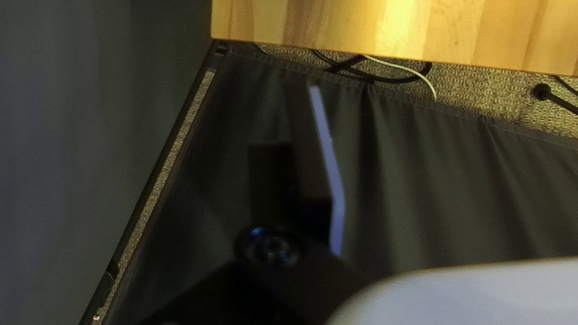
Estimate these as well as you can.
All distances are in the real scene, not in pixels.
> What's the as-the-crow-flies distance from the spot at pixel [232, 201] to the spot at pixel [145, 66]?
About 0.184m.
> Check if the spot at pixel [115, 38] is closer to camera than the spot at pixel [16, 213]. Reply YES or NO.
NO.
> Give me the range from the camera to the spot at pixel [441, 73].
About 1.194m.
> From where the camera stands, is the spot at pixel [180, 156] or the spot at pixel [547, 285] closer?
The spot at pixel [547, 285].
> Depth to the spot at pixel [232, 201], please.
About 0.820m.
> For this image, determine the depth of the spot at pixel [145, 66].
About 0.742m.
